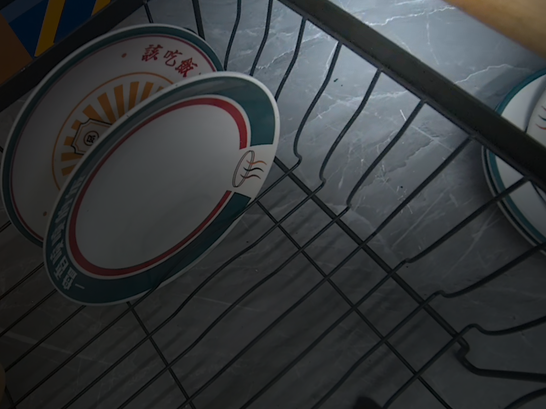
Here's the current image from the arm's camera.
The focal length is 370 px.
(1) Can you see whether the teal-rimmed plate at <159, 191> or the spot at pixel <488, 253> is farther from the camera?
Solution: spot at pixel <488, 253>
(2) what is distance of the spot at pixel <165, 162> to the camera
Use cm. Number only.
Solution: 22.5
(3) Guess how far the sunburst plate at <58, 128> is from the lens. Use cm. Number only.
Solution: 20.1
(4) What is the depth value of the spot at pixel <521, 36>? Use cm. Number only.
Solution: 16.1
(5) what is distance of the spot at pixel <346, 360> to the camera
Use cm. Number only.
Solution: 29.9
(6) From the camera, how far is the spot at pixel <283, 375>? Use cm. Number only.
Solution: 26.6
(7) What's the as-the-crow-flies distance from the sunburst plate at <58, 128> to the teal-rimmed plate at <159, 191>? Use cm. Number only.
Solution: 7.5
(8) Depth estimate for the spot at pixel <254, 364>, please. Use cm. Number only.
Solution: 29.1
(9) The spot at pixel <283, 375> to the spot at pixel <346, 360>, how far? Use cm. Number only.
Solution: 5.6
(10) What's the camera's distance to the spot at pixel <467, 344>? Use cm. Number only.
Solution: 30.3
